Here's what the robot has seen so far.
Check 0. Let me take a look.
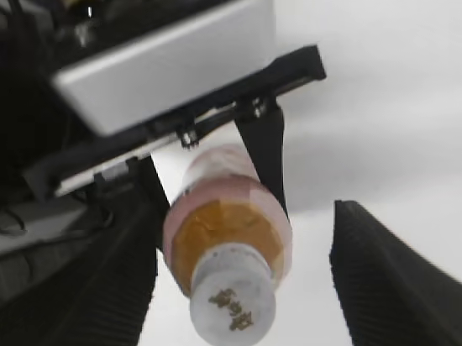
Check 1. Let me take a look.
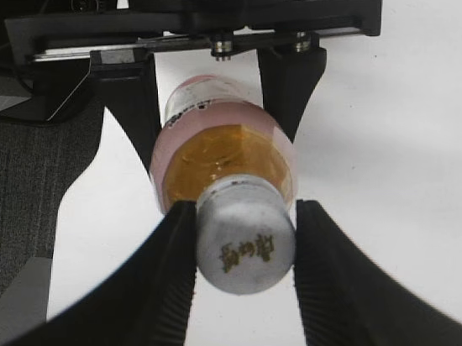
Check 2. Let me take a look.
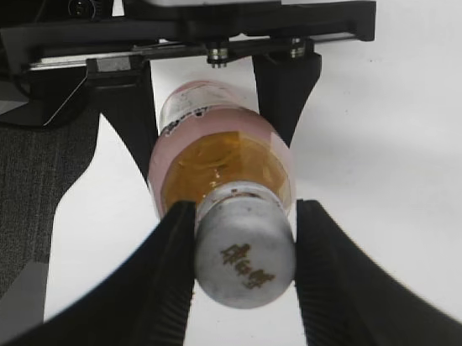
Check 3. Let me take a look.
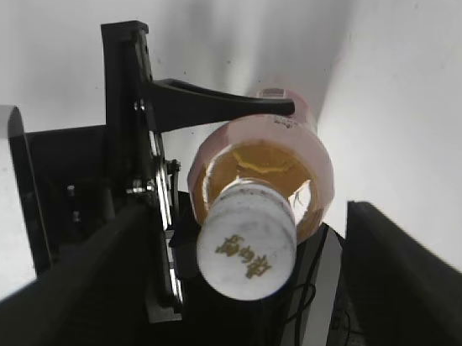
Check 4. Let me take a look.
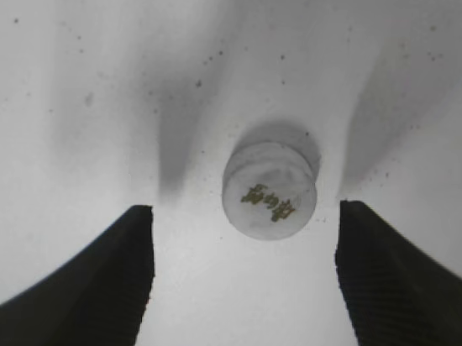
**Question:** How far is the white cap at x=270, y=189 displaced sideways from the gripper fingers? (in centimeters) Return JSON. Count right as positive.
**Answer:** {"right_cm": 0.7}

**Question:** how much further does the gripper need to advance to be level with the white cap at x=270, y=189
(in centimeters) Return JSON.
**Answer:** {"value_cm": 0.8}

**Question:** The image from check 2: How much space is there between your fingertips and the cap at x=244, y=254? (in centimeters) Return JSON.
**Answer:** {"value_cm": 1.0}

